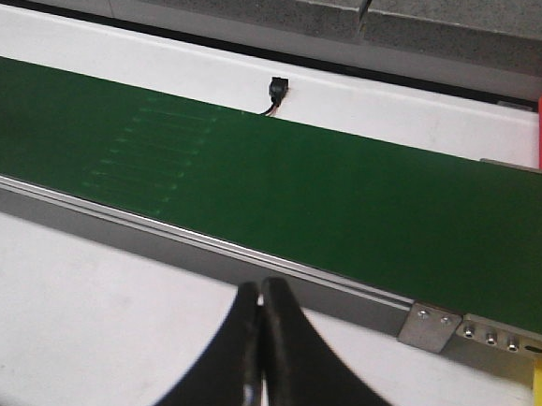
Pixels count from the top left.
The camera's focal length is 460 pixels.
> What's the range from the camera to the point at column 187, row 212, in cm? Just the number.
38.0
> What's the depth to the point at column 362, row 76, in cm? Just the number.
59.0
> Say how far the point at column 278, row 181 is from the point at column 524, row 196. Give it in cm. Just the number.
20.1
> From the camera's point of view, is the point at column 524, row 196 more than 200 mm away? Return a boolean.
true
